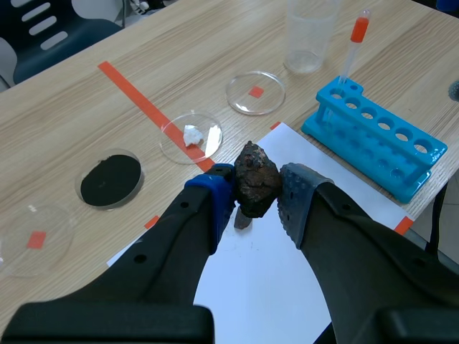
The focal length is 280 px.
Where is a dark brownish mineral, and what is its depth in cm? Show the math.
Pixel: (259, 180)
Edge pixels: (235, 180), (281, 178)
Size in the image = sqrt((281 - 235)**2 + (180 - 178)**2) = 46 px
True size ~ 2.3 cm
Depth = focal length * true size / size in the image = 280 * 2.3 / 46 = 14.0 cm
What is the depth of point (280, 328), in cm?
27.4
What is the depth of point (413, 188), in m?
0.32
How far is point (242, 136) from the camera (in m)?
0.40
